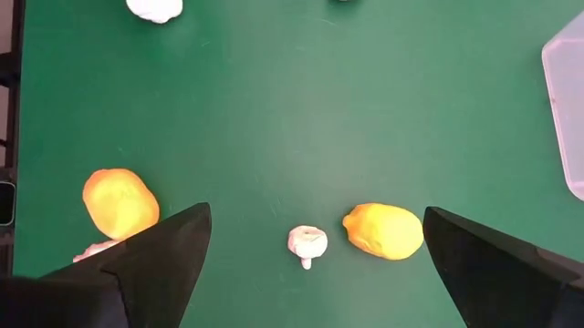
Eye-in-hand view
### Need depth of point (286, 180) from the camera. Use cm. Tell me briefly.
I'd say 30.0 cm.

### Depth estimate for point (117, 15), please. Use cm. Tell me briefly.
The depth is 33.6 cm.

### Which lies at the greater depth: point (144, 37) or point (412, 240)? Tell me briefly.
Point (144, 37) is farther.

### If I'm looking through this camera, how far away is point (411, 107) in cm? Tell me briefly.
Maybe 31.1 cm.

### How far is point (38, 52) from where the picture was taken in cm? Tell me briefly.
That's 33.0 cm.

